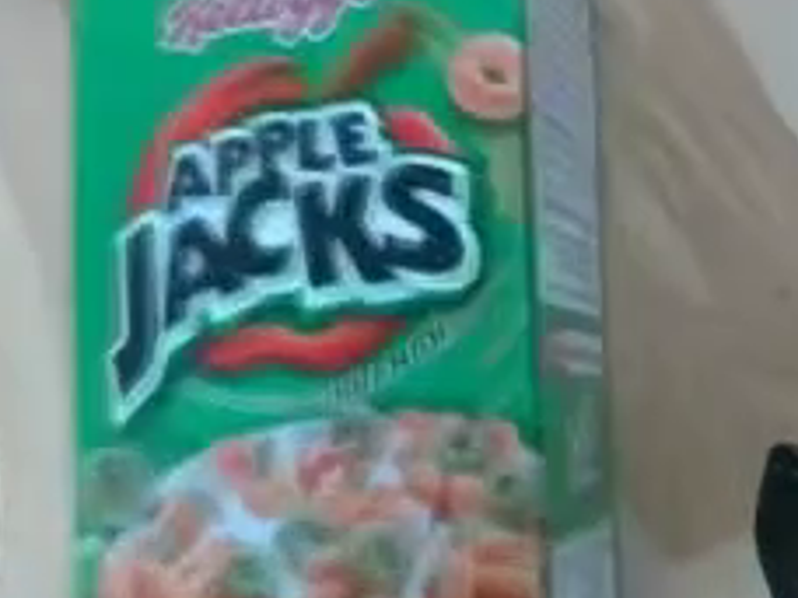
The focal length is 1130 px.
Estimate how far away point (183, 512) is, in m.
0.160
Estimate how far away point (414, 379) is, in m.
0.146
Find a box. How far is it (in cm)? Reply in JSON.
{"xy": [348, 498], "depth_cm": 14.9}
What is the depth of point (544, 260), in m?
0.146
